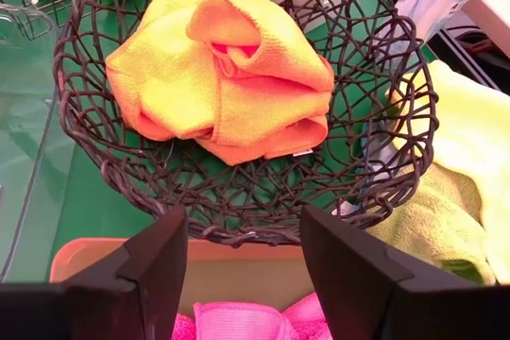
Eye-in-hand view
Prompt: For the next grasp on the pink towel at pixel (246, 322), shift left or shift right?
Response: Right

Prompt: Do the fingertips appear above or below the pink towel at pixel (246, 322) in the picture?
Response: Above

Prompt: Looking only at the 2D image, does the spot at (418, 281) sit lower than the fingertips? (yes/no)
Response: Yes

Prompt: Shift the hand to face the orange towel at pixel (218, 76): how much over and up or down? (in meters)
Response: 0.010 metres to the left, 0.039 metres up

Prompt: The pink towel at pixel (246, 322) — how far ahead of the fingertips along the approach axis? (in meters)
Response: 0.094 metres

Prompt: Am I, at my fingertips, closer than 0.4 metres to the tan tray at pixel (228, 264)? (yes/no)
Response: Yes

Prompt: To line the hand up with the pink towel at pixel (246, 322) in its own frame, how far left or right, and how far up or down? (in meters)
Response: 0.014 metres to the right, 0.150 metres down

